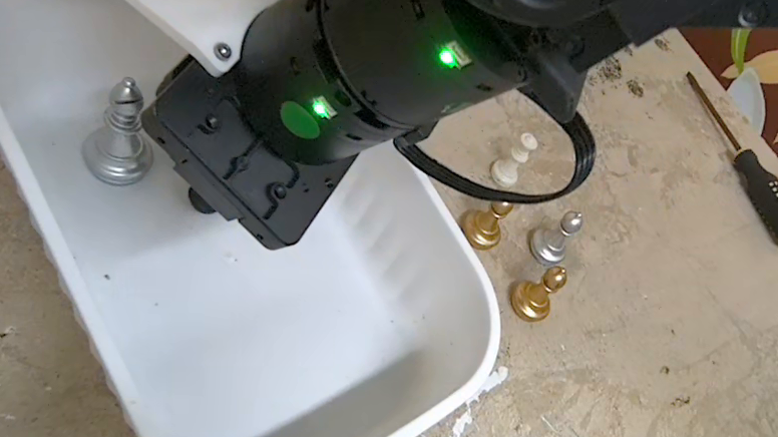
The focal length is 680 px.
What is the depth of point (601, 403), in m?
0.410
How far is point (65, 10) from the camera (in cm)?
30.6
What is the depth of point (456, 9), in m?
0.173
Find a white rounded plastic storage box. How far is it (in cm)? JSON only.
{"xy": [283, 364], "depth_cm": 32.3}
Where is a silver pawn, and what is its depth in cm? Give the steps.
Position in the image: (115, 150)
Endpoints: (103, 180), (142, 106)
Apparent span = √((142 - 103)² + (180 - 106)²) = 84 px
Real span ≈ 4.1 cm
Depth = focal length · real span / apparent span = 680 · 4.1 / 84 = 33.2 cm
